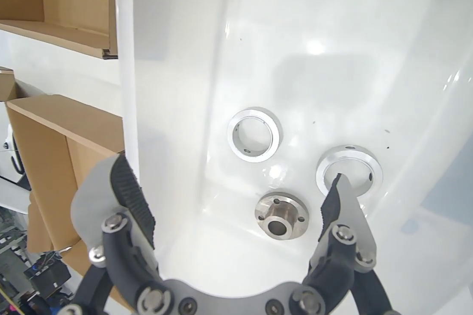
the flanged hub grasp width - 5.5 centimetres.
farther from camera (the white table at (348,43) vs the flanged hub) - The flanged hub.
